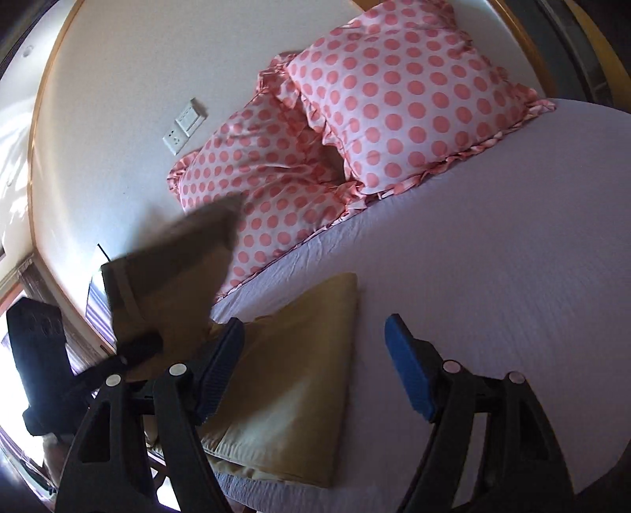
Distance of point (347, 234) relative to point (369, 357) in inches?

Roughly 9.9 in

Could you figure out which of point (470, 152) and point (504, 216) is farther away?

Point (470, 152)

Work out how far point (480, 294) is from the camera's viewpoint. In inches, please.

Roughly 5.4 in

is point (347, 234) further away than 20 in from cam

No

Could you check which is nearer to the camera, point (370, 459) or point (375, 331)?

Point (370, 459)

